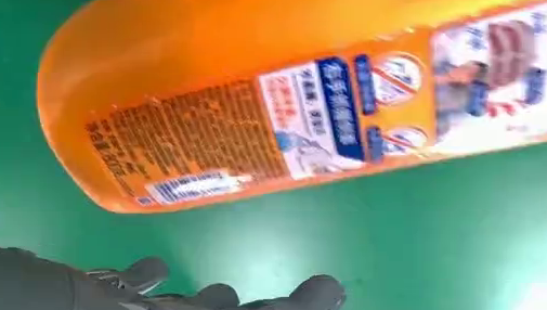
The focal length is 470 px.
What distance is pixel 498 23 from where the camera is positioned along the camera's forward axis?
13.5 cm

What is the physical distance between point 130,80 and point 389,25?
0.262 ft

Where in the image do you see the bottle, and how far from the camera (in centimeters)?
(368, 79), 14.5 centimeters

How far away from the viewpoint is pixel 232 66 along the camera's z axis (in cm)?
14.4

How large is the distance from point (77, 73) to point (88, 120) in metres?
0.016

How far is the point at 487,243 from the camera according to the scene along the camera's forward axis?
1.046ft

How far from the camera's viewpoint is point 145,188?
173mm

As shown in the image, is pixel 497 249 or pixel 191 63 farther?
pixel 497 249

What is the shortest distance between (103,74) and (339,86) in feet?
0.248

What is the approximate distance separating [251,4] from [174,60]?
0.029 meters

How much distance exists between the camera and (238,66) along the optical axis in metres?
0.144

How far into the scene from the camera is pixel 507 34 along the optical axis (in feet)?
0.447

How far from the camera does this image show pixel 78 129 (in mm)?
157

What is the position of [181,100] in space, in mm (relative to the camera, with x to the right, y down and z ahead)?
(-30, -18, 150)

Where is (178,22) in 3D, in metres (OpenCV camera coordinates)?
(-0.030, -0.041, 0.146)

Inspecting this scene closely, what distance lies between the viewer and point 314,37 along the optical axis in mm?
139

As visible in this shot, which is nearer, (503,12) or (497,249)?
(503,12)

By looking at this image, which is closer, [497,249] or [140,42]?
[140,42]
